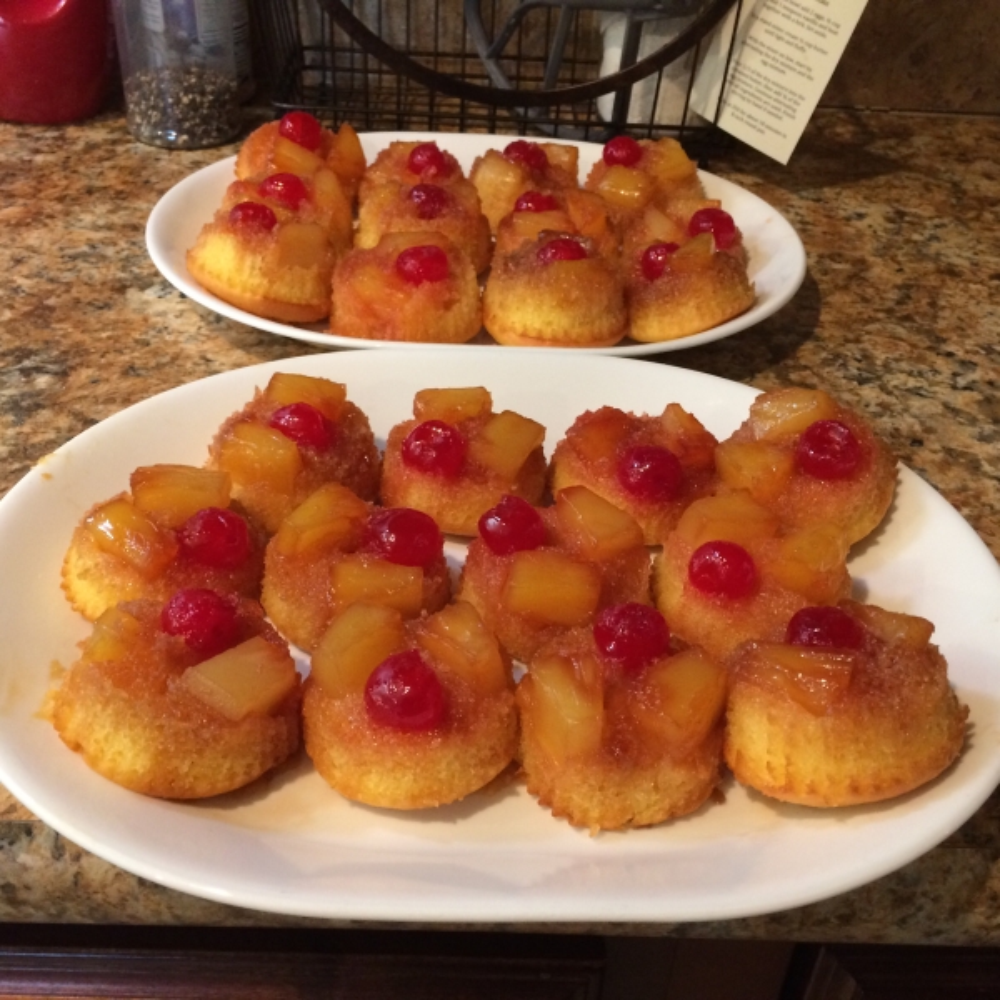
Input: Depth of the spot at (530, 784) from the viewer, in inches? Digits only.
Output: 20.1
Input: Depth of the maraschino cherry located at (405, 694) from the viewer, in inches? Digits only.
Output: 19.6
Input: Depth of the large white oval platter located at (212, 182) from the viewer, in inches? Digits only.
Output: 31.6
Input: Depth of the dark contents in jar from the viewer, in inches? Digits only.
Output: 35.3
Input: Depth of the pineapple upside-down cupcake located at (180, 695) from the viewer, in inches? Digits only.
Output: 19.6
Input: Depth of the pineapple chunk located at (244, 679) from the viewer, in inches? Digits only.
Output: 19.8
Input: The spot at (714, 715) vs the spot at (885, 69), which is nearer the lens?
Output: spot at (714, 715)
